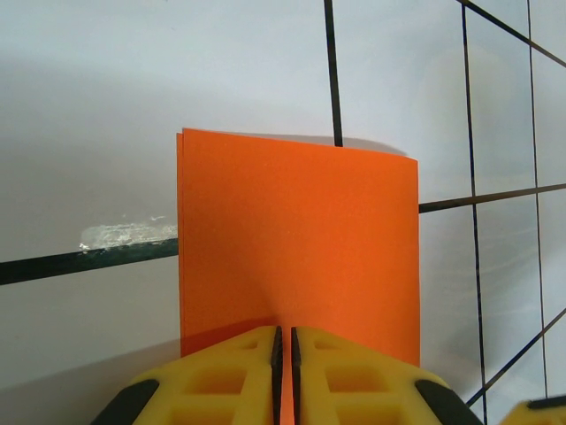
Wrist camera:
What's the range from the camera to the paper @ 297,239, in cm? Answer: roughly 10.3cm
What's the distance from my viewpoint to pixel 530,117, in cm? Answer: roughly 23.4cm
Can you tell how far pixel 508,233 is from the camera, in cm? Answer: roughly 20.6cm
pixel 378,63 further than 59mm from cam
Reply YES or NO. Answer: YES
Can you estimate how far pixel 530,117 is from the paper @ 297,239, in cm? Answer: roughly 22.2cm
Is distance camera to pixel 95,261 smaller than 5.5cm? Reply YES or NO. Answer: NO
